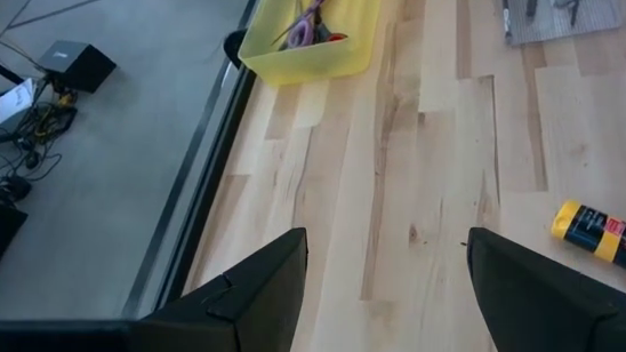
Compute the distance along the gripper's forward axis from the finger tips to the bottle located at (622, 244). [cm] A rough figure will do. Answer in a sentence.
The remaining forward travel before the fingers are even with the bottle located at (622, 244) is 15 centimetres.
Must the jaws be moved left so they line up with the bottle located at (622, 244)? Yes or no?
no
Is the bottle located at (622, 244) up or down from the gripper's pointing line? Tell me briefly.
You'd move down.
